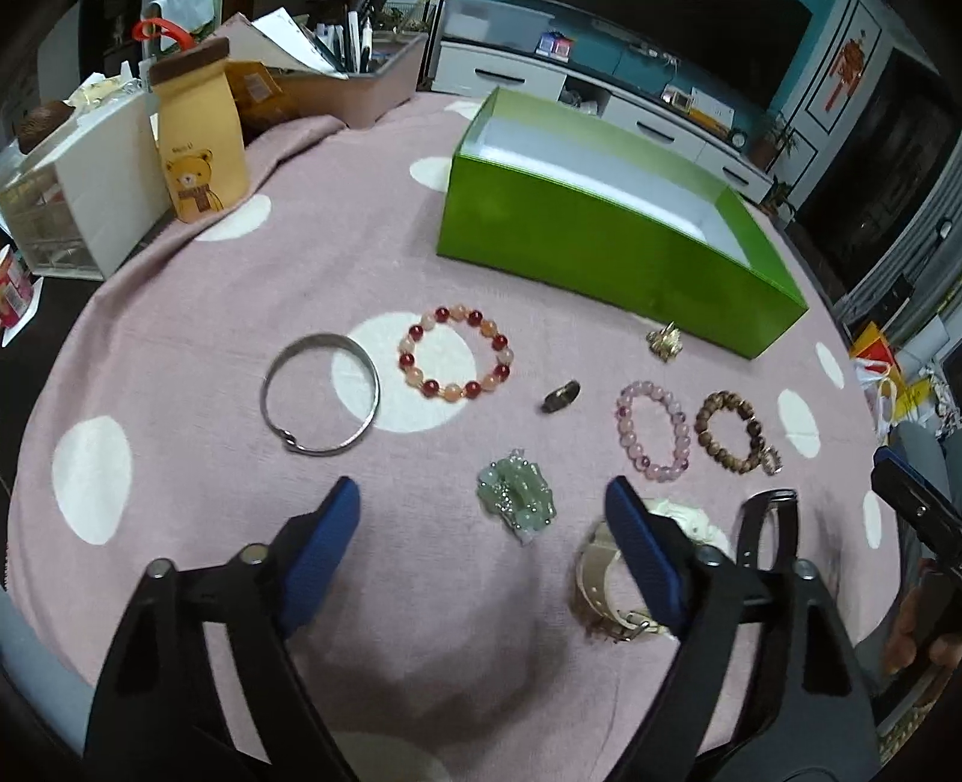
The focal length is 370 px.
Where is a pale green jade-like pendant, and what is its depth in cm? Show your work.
Pixel: (517, 497)
Edge pixels: (487, 513), (545, 480)
Span in the image = sqrt((545 - 487)^2 + (513 - 480)^2) = 67 px
Real span: about 2.9 cm
Distance from the camera = focal length * real span / span in the image = 370 * 2.9 / 67 = 16.0 cm
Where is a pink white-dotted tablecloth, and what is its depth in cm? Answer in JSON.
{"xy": [181, 313], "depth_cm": 16.2}
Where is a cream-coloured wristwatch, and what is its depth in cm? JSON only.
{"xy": [602, 576], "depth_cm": 12.4}
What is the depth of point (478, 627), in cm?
12.5
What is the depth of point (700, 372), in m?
0.23
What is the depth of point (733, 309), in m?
0.22
